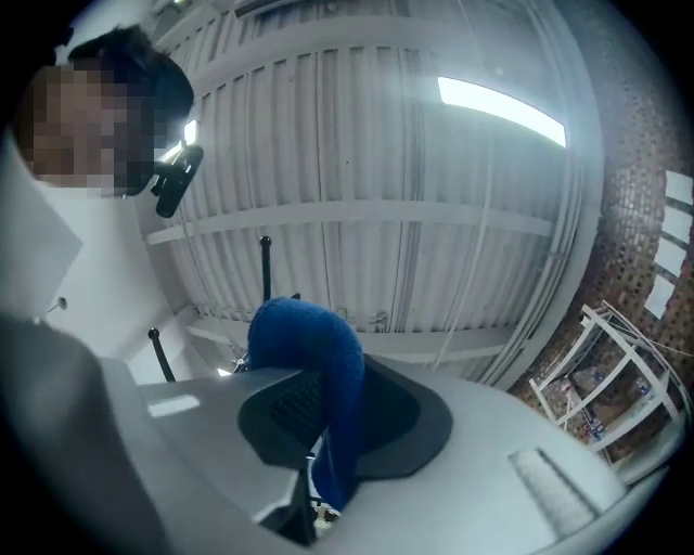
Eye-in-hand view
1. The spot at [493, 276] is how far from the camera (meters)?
Looks like 1.58m.
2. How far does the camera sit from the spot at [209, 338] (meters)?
Close to 2.10m.
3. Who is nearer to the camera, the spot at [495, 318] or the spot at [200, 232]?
Going with the spot at [200, 232].
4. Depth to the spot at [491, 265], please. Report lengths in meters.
Roughly 1.52m from the viewpoint.
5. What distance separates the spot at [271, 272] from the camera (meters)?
About 1.83m.
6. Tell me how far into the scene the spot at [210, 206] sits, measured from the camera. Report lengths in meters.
Roughly 1.51m from the viewpoint.
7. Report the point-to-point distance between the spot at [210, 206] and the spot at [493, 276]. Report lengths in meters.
3.45m
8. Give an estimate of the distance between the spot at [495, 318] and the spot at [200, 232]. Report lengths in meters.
The distance is about 3.85m.
